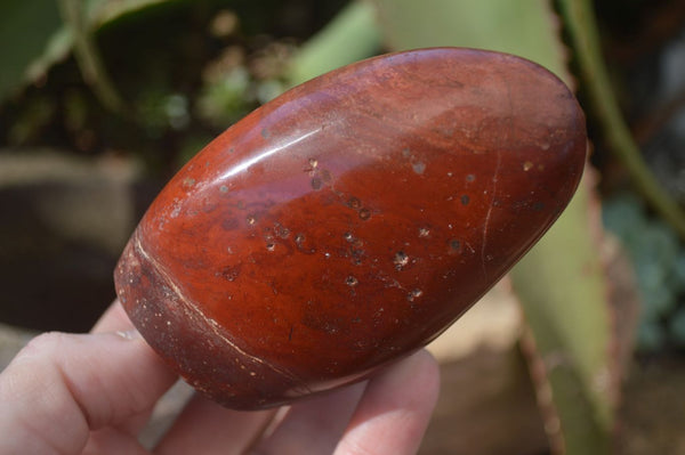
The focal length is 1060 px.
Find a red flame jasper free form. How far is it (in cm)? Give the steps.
Pixel: (348, 222)
Edge pixels: (143, 335), (571, 96)
Size in the image = √((571 − 143)² + (335 − 96)²) = 490 px
True size ≈ 11.0 cm
Depth = focal length × true size ÷ size in the image = 1060 × 11.0 ÷ 490 = 23.8 cm
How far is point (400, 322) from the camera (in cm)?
24.3
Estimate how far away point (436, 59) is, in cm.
24.0
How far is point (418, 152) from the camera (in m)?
0.233
